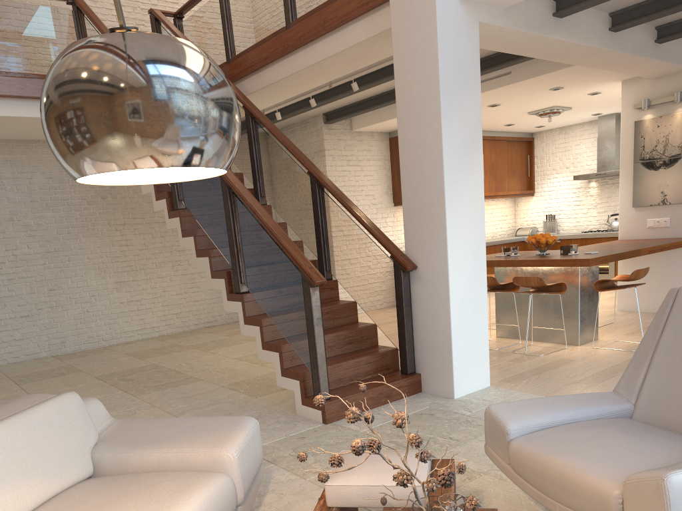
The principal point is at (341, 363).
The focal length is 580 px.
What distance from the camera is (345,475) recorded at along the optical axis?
2330 millimetres

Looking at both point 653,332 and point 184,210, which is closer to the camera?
point 653,332

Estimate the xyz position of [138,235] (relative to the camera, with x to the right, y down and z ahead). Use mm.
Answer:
(-3005, -1901, 8632)

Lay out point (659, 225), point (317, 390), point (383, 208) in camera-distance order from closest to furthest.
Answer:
point (317, 390), point (659, 225), point (383, 208)

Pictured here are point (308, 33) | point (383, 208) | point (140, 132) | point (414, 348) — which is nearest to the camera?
point (140, 132)

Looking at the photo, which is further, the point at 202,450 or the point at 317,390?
the point at 317,390

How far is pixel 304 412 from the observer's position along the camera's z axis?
4.44m

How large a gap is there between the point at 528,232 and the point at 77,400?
10.2 meters

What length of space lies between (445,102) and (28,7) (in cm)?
500

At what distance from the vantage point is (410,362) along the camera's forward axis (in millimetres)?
4763

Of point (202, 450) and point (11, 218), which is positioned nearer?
point (202, 450)

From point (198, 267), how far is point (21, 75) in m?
3.15

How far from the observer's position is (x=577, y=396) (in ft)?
9.04

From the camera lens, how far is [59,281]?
26.4 ft

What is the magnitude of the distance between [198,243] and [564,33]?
359 centimetres

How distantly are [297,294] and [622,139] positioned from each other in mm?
5283

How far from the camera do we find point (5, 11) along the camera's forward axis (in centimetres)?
609

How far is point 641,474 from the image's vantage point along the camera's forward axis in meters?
1.92

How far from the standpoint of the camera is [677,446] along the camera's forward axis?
7.48 feet

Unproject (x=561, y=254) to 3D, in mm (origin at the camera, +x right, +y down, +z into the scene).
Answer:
(2261, -1122, 5965)

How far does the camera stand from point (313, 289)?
4.07m

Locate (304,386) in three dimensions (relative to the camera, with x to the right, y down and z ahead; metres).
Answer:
(-0.27, 0.17, 4.37)

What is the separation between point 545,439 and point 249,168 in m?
4.66
